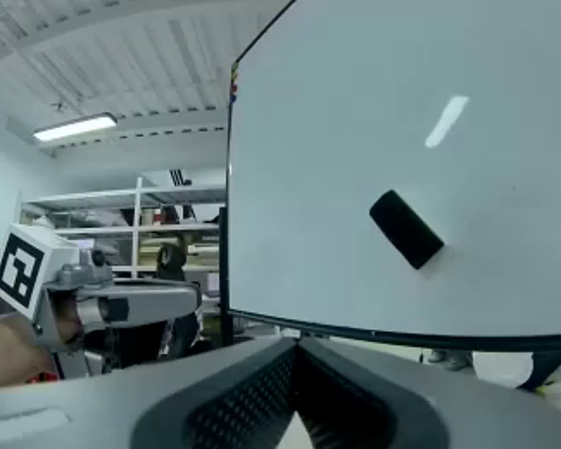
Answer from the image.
**The spot at (368, 242) closer than the spot at (439, 211)?**
no

**Say the depth of the spot at (197, 128). Use feet. Digits only.**
11.3

**Is the spot at (185, 80) more remote from the camera than the spot at (444, 109)?**
yes

**distance camera the spot at (154, 221)
Use feet. Digits only.**
8.8

**Looking at this photo, what's the depth of the spot at (164, 64)? Use feet. Digits only.**
7.8

**What is the distance between the spot at (185, 80) and the spot at (444, 109), measured point to point? Use feet. Digits only.**
10.1

**Estimate how far the spot at (164, 64) lies from the spot at (154, 221) in the physical scene. Use feet. Digits only.**
5.5

